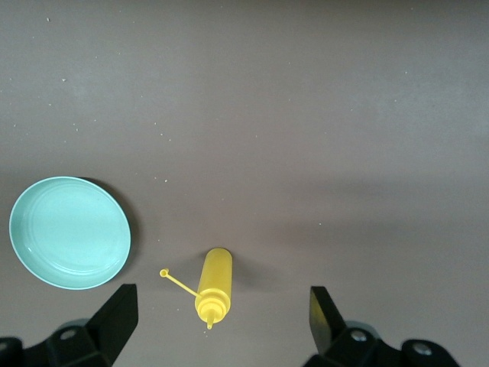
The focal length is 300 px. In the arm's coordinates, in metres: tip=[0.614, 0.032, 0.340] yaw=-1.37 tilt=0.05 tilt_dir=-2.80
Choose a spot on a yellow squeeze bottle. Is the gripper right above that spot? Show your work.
Yellow squeeze bottle: pixel (212, 296)
Spot straight below the gripper: (236, 186)
Error right in the image ≈ -0.032 m
Error up in the image ≈ -0.120 m
Image right, in the arm's axes = (cos(yaw), sin(yaw)) = (cos(-1.37), sin(-1.37)) = (0.199, -0.980)
Image up, in the arm's axes = (-sin(yaw), cos(yaw)) = (0.980, 0.199)
Move = error right * image right + error up * image up = -0.032 * (0.199, -0.980) + (-0.120) * (0.980, 0.199) = (-0.124, 0.007) m
Goal = tip + move = (0.614, 0.032) + (-0.124, 0.007) = (0.490, 0.039) m
Distance to move = sqrt((-0.124)^2 + 0.007^2) = 0.124 m
Lined up (within 0.02 m)? 0.124 >= 0.02, so no
